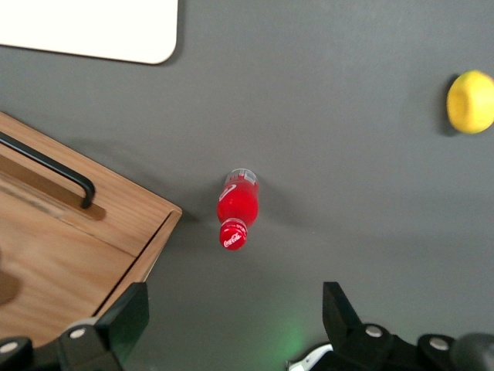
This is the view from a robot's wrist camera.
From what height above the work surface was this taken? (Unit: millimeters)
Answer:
452 mm
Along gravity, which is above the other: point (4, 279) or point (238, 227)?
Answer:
point (4, 279)
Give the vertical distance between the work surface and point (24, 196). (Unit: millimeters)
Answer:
164 mm
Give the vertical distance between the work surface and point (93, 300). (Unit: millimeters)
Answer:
247 mm
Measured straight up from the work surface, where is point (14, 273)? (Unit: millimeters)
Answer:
256 mm
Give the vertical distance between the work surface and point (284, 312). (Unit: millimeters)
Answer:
0 mm
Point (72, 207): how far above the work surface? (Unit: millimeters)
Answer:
144 mm
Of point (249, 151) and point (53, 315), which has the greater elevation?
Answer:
point (53, 315)
